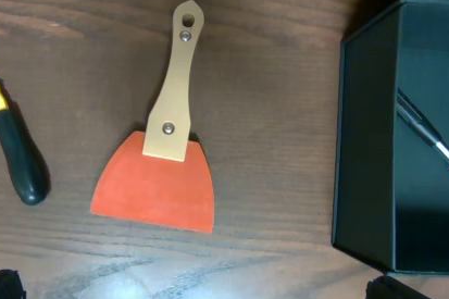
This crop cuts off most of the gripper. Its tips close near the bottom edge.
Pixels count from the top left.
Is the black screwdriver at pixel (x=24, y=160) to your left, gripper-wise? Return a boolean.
True
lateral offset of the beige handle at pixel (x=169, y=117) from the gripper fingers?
Left by 22 mm
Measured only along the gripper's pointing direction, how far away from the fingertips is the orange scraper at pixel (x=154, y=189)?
172 mm
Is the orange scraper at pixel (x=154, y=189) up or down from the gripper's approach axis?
Down
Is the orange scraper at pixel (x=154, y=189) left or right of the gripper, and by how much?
Left by 33 mm
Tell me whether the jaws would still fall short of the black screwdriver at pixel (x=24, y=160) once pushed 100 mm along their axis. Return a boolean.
True
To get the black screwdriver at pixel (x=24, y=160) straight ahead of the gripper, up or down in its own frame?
Down
